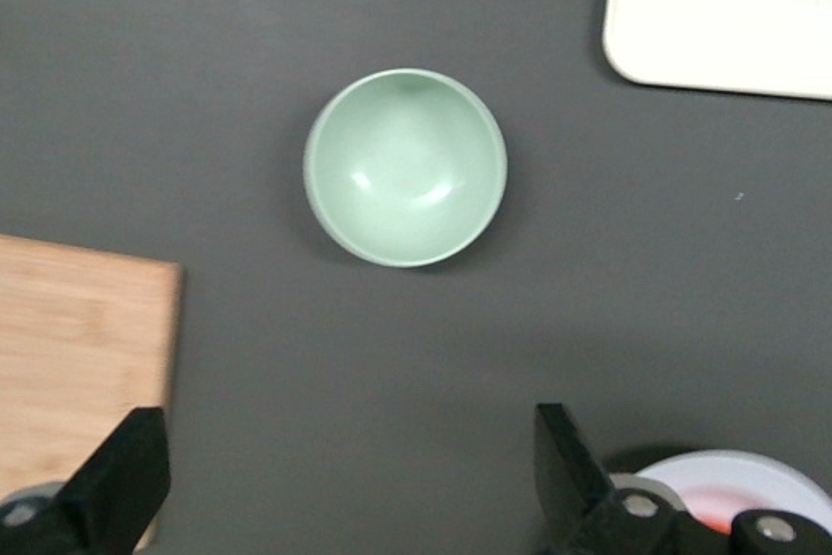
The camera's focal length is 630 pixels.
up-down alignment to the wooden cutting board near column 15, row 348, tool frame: down 0.078 m
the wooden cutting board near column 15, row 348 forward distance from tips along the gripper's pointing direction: 0.325 m
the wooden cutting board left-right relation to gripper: left
